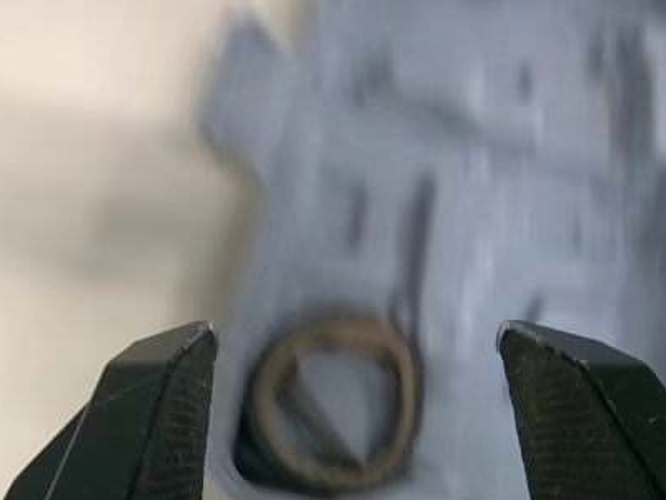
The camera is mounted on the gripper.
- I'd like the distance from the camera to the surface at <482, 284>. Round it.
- around 19 cm
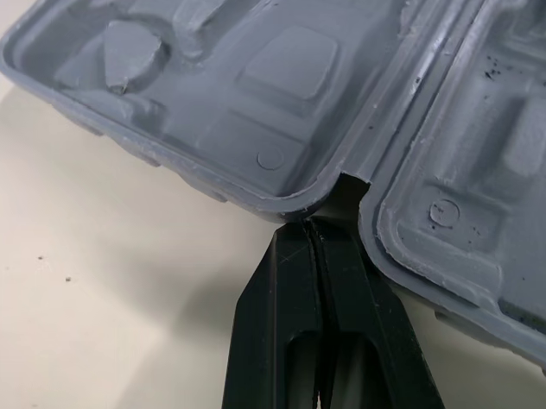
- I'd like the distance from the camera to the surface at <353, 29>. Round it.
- around 11 cm
